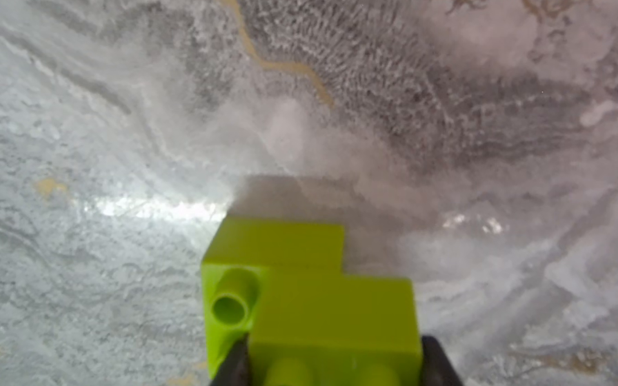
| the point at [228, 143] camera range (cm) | 12 |
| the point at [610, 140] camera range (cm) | 11 |
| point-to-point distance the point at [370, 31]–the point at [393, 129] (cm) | 2 |
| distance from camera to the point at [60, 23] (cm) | 11 |
